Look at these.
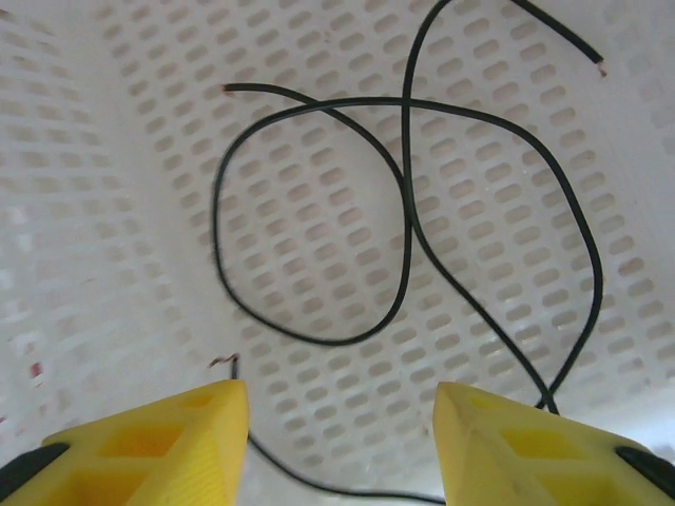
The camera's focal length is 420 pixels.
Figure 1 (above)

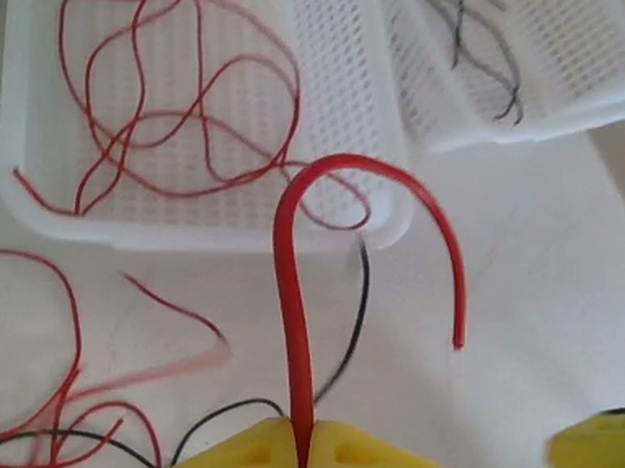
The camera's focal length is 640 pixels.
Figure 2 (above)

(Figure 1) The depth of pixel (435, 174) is 17.2 centimetres.
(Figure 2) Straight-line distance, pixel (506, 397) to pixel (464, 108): 24.5 centimetres.
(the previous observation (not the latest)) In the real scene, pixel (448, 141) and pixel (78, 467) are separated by 15.9 centimetres, point to point.
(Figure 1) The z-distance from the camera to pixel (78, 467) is 5.8 centimetres.
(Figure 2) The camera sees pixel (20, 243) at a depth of 43.7 centimetres.
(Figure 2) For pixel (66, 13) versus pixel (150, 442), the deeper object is pixel (66, 13).
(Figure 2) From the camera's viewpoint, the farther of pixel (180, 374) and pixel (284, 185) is pixel (284, 185).
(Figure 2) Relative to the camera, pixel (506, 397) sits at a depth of 54.8 centimetres.
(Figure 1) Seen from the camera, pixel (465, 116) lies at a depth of 16.8 centimetres.
